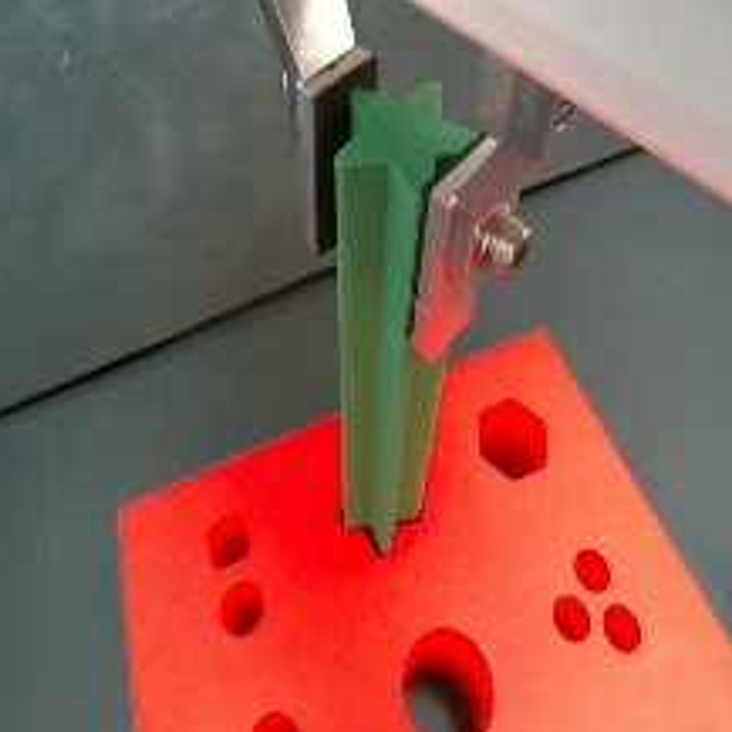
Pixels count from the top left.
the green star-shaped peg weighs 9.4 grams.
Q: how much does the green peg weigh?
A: the green peg weighs 9.4 grams.
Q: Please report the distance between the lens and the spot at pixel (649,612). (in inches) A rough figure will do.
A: 9 inches
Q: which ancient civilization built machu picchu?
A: machu picchu was built by the inca.
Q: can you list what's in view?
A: there's a green star-shaped peg, a red board with holes in it, and a metal gripper with a screw, all over a gray surface.
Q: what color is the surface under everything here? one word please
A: gray
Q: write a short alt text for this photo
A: a metal gripper holds a green star-shaped peg upright in a matching hole in a red board.
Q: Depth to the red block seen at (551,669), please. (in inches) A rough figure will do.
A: 8 inches
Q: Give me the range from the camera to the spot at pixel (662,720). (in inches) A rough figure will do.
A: 8 inches
